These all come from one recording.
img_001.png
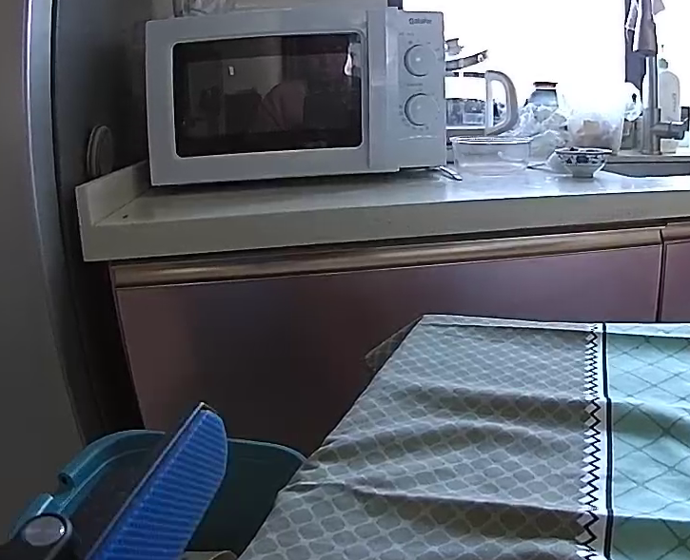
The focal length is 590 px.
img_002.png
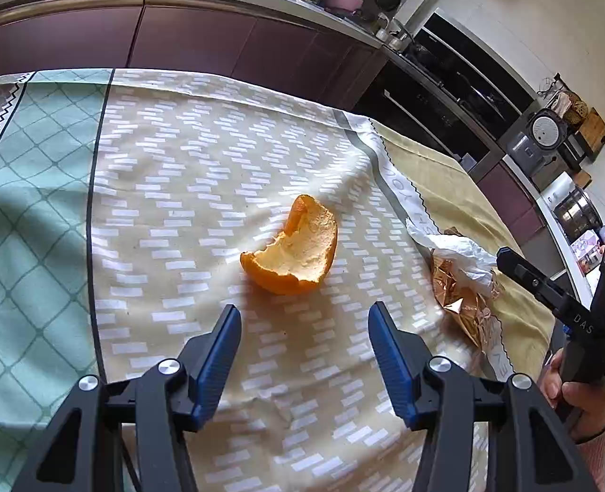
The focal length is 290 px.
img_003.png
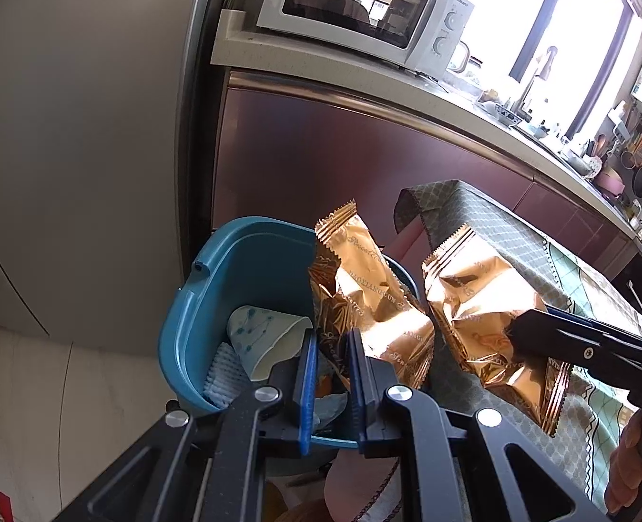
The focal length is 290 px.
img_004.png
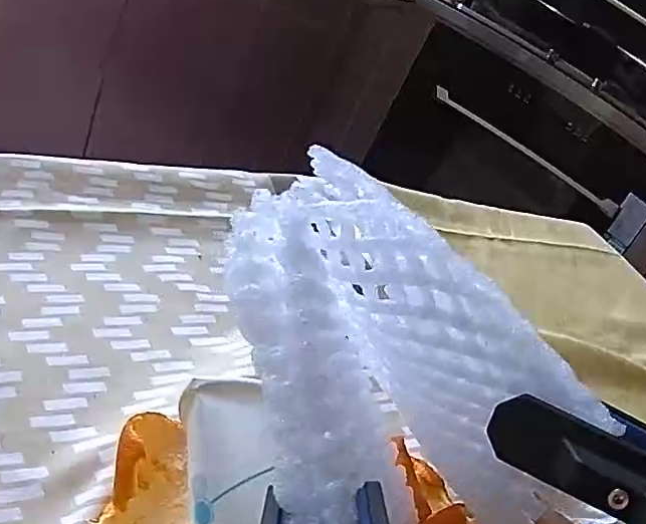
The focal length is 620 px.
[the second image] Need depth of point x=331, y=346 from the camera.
6.3 in

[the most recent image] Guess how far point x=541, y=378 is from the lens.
5.3 in

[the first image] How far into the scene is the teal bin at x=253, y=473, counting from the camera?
18.0 in

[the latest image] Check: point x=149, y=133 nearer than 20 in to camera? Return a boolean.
false

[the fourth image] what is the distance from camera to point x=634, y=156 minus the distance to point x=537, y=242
38.1 in

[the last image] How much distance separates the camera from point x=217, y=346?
9.7 in

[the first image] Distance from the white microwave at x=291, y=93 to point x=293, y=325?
13.6 in

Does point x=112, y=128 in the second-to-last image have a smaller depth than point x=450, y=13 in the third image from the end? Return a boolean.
true

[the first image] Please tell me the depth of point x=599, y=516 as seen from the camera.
10.4 in

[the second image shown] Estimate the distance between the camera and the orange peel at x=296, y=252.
6.5 in

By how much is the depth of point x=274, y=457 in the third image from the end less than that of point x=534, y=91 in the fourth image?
56.1 in

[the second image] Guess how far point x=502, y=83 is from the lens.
52.6 in

